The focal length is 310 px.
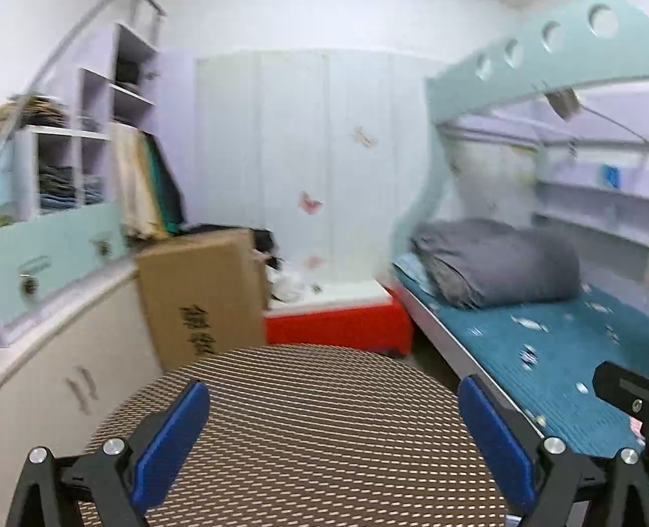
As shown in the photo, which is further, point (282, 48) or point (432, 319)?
point (282, 48)

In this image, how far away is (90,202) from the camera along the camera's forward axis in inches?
37.63

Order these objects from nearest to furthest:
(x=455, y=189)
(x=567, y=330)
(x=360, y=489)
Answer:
(x=360, y=489)
(x=567, y=330)
(x=455, y=189)

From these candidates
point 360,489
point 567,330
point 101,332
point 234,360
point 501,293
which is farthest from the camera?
point 501,293

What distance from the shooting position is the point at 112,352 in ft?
2.77

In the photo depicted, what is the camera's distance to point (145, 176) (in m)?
1.20

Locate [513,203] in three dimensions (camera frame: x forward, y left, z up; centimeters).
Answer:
(190.0, -134.5, 46.5)

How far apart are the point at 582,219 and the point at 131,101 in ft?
8.86

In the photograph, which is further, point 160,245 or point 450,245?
point 450,245

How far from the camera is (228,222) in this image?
176.3 centimetres

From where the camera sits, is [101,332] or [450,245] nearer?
[101,332]

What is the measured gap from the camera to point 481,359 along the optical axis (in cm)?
94.7

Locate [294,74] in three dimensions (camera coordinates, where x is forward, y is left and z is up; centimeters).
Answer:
(159.1, 18.3, 112.9)

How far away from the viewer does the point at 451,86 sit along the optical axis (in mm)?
1380

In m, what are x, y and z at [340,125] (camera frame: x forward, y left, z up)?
(1.698, -0.090, 0.820)

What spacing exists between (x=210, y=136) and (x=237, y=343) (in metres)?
1.20

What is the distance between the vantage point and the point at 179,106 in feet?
4.88

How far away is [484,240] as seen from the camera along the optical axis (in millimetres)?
1460

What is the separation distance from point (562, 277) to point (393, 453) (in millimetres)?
1501

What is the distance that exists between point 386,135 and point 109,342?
175.1 cm

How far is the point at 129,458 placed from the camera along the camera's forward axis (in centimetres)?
6.0

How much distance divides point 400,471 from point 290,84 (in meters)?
1.87

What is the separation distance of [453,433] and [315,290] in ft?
4.92
